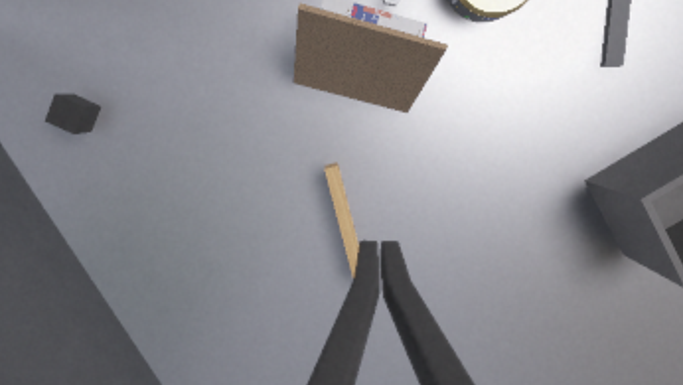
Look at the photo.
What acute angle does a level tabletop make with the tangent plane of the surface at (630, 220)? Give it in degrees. 90°.
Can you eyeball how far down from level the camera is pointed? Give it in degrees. 77°.
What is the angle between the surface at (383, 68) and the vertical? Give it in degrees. 31°.
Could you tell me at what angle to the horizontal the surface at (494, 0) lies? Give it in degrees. 1°.
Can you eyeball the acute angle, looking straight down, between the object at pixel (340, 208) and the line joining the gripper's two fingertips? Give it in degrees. 76°.
